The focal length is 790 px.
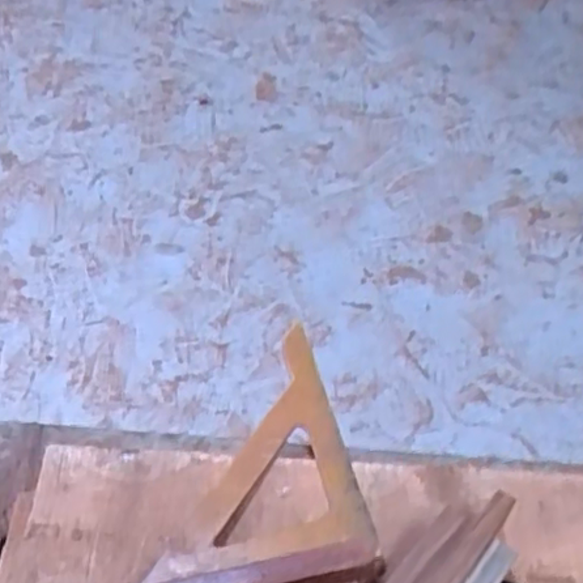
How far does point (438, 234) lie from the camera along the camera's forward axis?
1614 millimetres

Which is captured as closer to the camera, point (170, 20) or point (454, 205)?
point (454, 205)

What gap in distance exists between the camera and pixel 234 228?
62.50 inches

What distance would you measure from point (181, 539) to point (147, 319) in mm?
1052

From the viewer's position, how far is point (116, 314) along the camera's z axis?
4.851 ft

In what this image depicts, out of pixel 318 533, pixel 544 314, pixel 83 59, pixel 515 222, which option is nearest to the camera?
pixel 318 533

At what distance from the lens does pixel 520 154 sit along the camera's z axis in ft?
5.79

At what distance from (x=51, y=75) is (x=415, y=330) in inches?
42.08

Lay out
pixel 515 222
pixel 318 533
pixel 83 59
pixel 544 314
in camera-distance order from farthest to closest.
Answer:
pixel 83 59 > pixel 515 222 > pixel 544 314 > pixel 318 533

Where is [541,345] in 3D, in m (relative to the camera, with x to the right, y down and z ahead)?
(0.442, 0.098, 1.429)

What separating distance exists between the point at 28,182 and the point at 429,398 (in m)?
0.95

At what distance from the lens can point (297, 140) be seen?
1789 mm

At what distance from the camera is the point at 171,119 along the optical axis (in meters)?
1.85

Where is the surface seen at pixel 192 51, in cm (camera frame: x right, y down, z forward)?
(-24.3, -58.1, 196.4)

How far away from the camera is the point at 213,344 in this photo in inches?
55.85

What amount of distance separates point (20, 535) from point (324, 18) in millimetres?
1875

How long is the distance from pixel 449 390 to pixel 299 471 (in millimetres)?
949

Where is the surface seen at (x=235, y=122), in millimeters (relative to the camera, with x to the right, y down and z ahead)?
(-128, -380, 1815)

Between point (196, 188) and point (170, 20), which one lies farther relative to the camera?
point (170, 20)

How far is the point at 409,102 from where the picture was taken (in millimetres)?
1809

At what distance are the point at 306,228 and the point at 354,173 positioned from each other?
189 mm

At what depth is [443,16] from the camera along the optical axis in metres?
2.07
